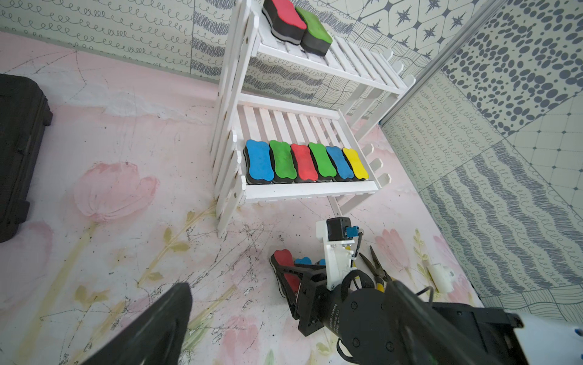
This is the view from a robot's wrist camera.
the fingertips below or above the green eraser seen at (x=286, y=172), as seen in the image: below
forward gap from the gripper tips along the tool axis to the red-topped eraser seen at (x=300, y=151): 27.3 cm
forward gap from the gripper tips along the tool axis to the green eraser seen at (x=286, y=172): 22.2 cm
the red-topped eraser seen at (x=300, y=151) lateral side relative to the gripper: right
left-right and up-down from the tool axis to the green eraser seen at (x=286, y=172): left: 0.2 cm and down: 4.8 cm
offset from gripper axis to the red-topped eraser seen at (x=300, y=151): right: 2.3 cm and down: 3.4 cm
